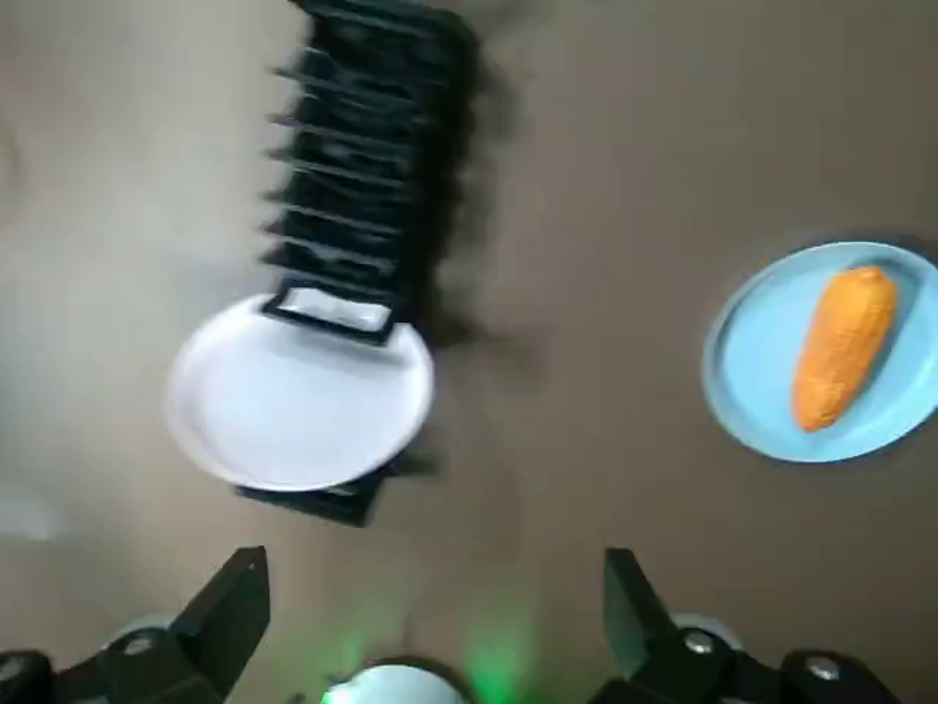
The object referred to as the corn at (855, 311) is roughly 0.13m long.
